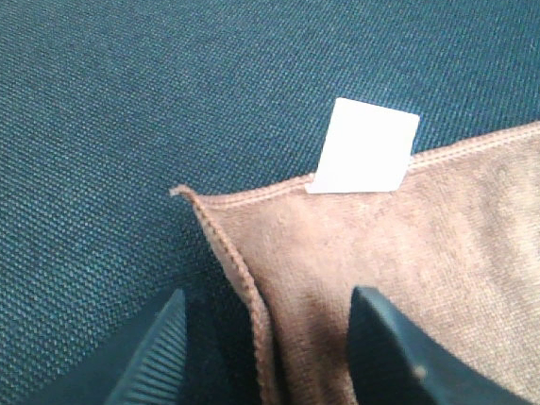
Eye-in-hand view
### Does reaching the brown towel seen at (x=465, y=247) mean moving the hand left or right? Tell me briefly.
Right, judging by the image.

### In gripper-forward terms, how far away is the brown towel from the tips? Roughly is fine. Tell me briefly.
Something like 1 in.

